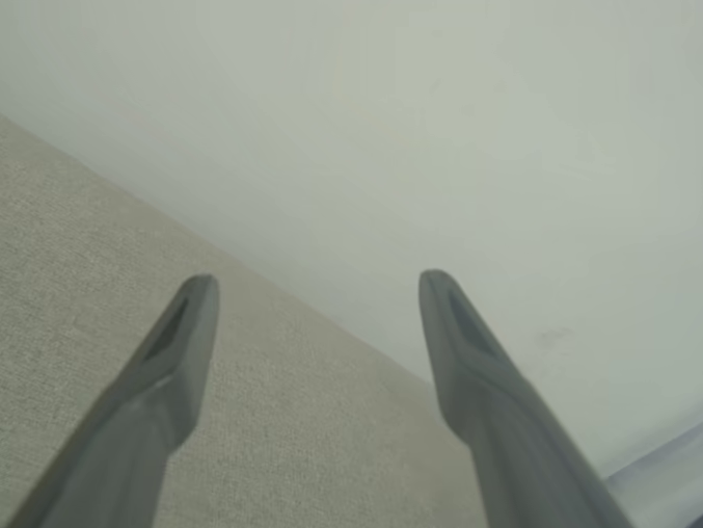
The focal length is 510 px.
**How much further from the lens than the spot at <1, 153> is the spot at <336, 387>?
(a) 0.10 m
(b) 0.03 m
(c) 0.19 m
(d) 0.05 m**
(a) 0.10 m

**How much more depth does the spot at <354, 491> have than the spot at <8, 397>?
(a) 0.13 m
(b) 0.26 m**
(a) 0.13 m

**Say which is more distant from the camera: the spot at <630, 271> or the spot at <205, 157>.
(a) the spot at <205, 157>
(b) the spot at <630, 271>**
(b) the spot at <630, 271>

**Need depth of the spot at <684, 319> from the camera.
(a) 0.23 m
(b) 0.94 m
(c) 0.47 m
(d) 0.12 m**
(b) 0.94 m

